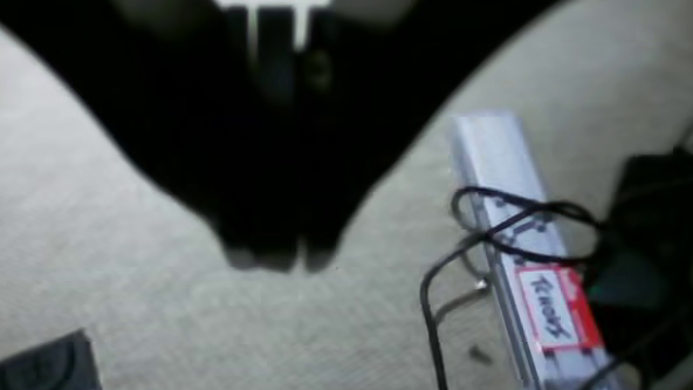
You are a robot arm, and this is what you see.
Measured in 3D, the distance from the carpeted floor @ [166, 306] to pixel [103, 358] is 7.4 cm.
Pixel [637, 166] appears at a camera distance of 70.9 cm.
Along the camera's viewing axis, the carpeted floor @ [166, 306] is 59.9 cm out.
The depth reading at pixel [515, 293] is 58.6 cm.
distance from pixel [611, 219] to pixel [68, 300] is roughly 53.5 cm
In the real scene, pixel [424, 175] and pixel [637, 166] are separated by 21.7 cm, point to point.
